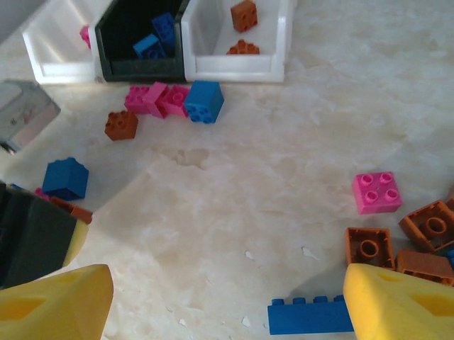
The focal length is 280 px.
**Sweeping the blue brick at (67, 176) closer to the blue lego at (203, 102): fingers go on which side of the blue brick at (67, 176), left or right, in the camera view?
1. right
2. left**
2

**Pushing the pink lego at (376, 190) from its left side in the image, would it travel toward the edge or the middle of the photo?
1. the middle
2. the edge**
2

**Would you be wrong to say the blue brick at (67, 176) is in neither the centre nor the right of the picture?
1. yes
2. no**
2

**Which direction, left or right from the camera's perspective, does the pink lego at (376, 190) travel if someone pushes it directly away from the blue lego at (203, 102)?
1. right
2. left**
1

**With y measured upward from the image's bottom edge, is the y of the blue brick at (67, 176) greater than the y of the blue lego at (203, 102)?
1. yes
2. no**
2

